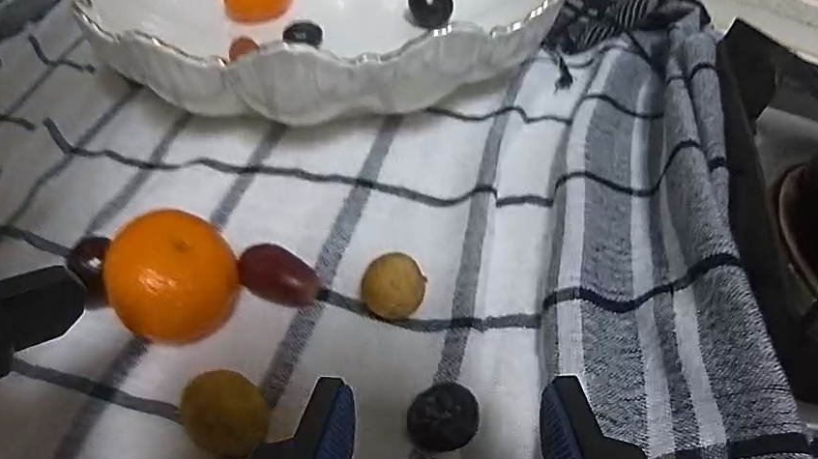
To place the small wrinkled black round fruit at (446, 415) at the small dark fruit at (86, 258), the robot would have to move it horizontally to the left in the image.
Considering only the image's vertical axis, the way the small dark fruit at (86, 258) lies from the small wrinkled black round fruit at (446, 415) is up.
